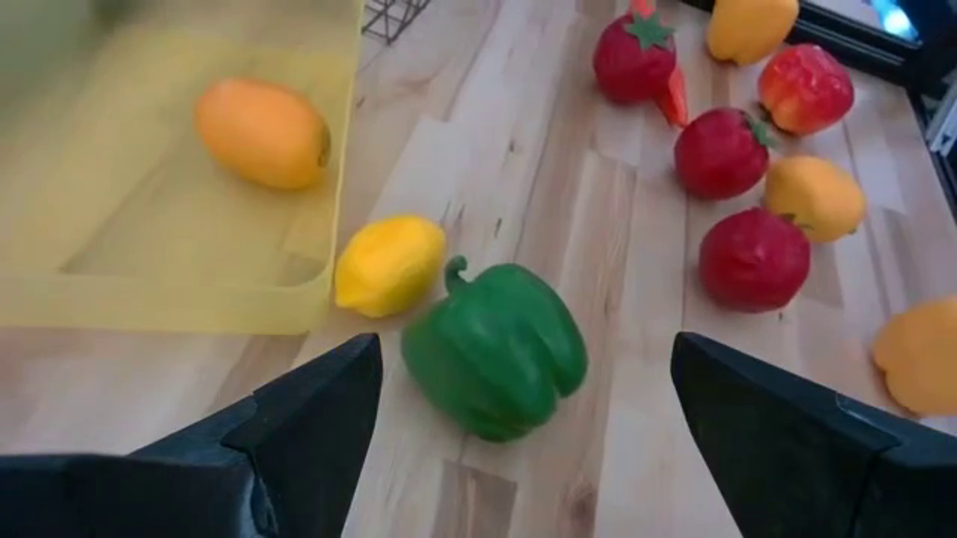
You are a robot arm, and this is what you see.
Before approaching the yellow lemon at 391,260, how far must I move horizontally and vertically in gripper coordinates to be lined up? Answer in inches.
Left: 2.3 in; down: 0.9 in

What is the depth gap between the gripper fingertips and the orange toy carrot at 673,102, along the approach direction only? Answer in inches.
14.0 in

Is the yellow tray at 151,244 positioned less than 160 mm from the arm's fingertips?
No

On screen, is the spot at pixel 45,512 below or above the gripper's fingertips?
Below

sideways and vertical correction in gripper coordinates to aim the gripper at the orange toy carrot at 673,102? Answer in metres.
Right: 0.157 m; up: 0.053 m

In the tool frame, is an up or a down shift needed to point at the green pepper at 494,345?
Down

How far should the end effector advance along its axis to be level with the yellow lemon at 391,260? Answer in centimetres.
14.1 cm

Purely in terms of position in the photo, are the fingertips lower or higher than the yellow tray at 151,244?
Lower

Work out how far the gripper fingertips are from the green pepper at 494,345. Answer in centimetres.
10.1 cm

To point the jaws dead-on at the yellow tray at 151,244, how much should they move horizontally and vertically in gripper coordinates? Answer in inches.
Left: 7.8 in; down: 0.8 in

